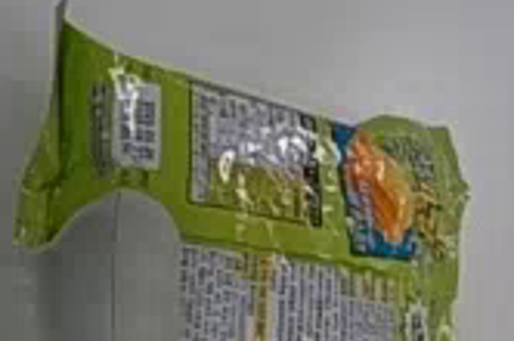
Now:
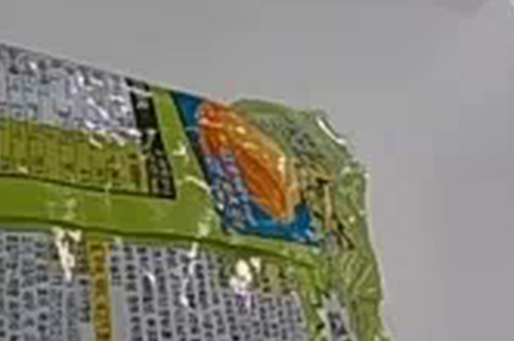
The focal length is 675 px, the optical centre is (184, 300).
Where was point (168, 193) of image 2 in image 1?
[316, 222]
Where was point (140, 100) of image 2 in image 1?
[307, 140]
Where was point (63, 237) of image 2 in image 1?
[243, 253]
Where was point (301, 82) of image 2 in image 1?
[439, 84]
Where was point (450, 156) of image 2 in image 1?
out of view
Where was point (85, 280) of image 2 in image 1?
[253, 285]
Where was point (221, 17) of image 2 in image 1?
[382, 12]
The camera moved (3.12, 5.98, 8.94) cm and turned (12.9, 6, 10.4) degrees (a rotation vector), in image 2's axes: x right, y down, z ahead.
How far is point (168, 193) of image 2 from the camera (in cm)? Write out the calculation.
Match in image 1: (316, 222)
Lens distortion: small
With the camera's turn undone = (316, 222) rotated by (-12.9, -6, -10.4) degrees = (241, 358)
Disparity in y = 358 − 193 = 165 px
Pixels from centre = 358 − 300 = 58 px
Depth = (focal length × move down − pixels from centre × move ahead) / disparity = (675 × 5.98 − 58 × 8.94) / 165 = (4036.5 − 518.52) / 165 = 3517.98 / 165 = 21.3 cm
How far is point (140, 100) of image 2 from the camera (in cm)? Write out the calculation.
Match in image 1: (307, 140)
Lens distortion: small
With the camera's turn undone = (307, 140) rotated by (-12.9, -6, -10.4) degrees = (217, 283)
Disparity in y = 283 − 100 = 183 px
Pixels from centre = 283 − 300 = -17 px
Depth = (focal length × move down − pixels from centre × move ahead) / disparity = (675 × 5.98 − (-17) × 8.94) / 183 = (4036.5 − (-151.98)) / 183 = 4188.48 / 183 = 22.9 cm
